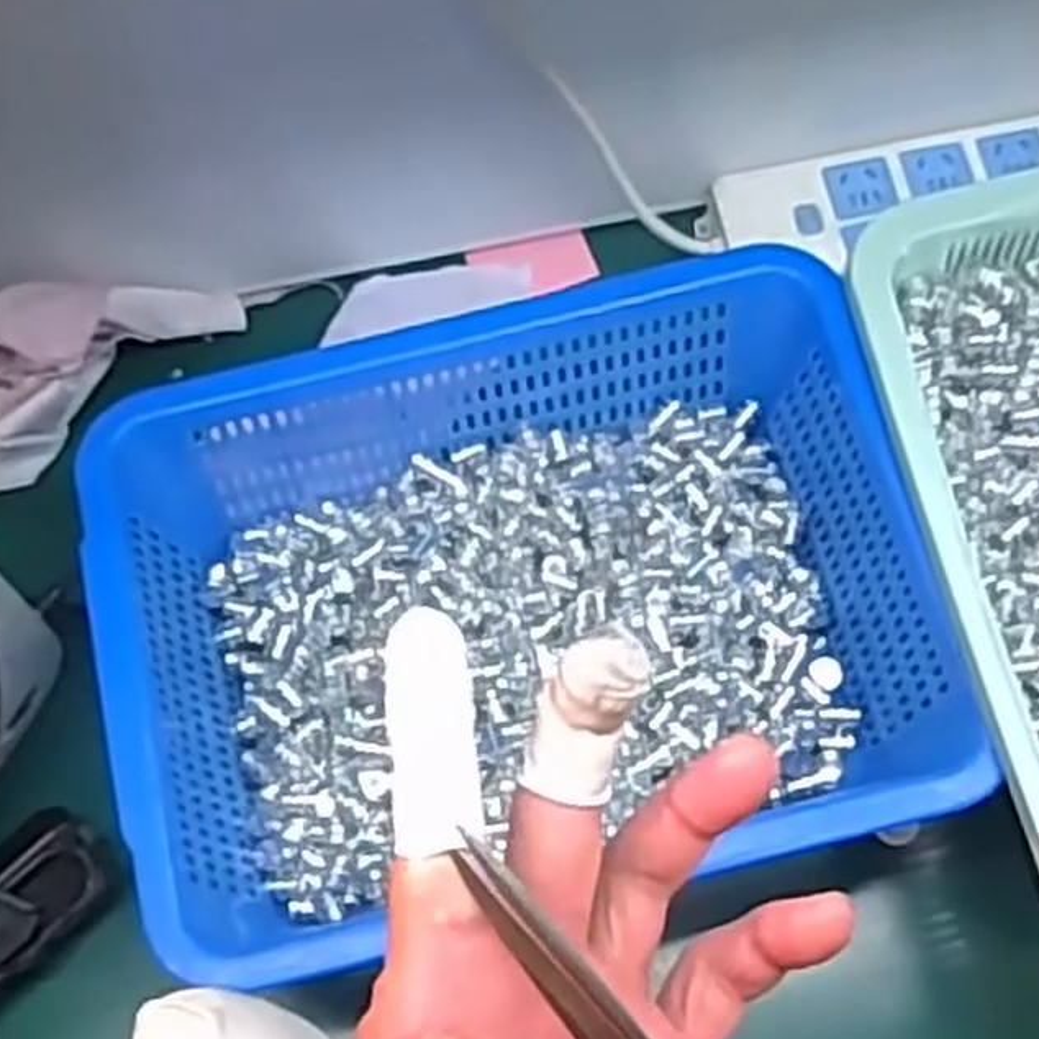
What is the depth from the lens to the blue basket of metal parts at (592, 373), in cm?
57.6
